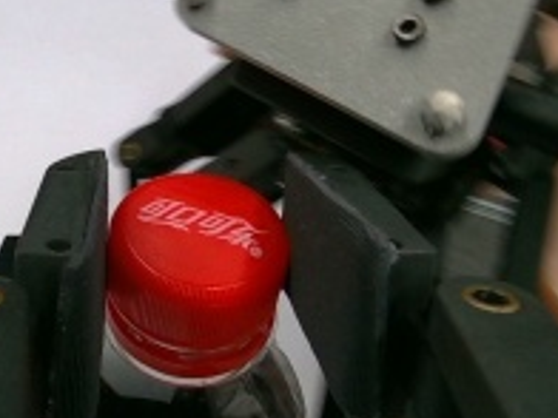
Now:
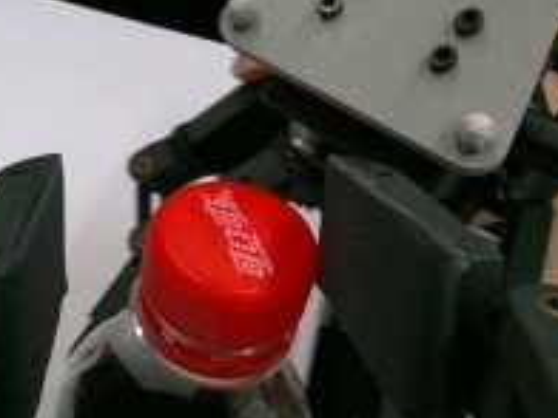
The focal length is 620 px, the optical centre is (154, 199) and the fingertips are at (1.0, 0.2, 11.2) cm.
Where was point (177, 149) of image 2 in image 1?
[163, 134]
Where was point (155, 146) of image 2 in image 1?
[141, 131]
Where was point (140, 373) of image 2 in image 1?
[115, 380]
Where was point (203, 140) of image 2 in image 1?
[188, 124]
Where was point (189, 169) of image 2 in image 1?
[177, 153]
